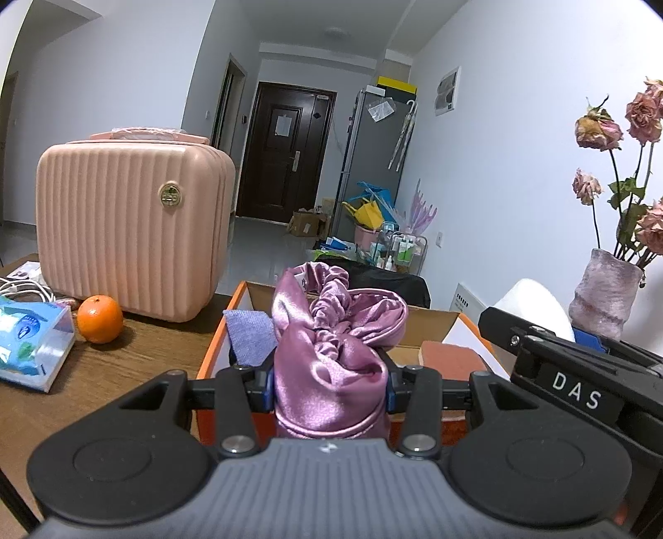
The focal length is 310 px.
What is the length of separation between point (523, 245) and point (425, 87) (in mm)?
2084

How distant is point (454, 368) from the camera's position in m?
0.289

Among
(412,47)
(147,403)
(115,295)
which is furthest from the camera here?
(412,47)

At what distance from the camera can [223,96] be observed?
118.40 inches

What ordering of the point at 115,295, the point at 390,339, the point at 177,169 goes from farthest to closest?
the point at 115,295 > the point at 177,169 > the point at 390,339

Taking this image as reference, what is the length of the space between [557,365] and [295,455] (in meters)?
0.094

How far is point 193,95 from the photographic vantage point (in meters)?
2.132

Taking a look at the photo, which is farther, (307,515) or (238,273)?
(238,273)

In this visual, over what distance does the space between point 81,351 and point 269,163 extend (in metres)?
4.523

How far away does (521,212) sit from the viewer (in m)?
1.021

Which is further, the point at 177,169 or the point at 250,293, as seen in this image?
the point at 250,293

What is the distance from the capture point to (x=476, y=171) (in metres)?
1.408

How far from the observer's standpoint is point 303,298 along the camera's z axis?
155mm

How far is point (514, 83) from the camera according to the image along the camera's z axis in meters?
1.025

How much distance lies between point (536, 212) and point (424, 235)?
3.658ft

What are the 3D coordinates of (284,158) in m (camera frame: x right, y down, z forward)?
(-0.678, -1.774, 4.366)

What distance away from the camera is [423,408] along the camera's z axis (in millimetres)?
76

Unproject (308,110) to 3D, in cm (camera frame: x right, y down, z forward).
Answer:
(-31.6, -247.3, 411.0)

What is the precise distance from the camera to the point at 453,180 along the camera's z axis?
5.487 ft

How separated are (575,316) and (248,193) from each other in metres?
4.625

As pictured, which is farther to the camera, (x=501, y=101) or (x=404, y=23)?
(x=404, y=23)

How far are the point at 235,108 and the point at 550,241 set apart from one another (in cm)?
379.2

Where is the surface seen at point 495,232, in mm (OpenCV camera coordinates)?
(714, -195, 1194)
